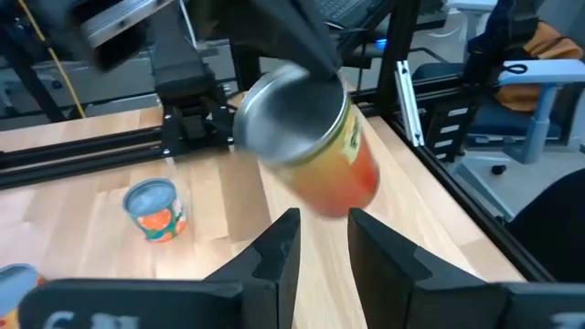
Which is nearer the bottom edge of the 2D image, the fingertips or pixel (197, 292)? pixel (197, 292)
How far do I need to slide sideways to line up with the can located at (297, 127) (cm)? left: 0.9
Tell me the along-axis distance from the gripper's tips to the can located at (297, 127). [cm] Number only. 5.9
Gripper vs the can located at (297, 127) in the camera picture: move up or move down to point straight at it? up
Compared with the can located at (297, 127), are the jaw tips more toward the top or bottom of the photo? bottom
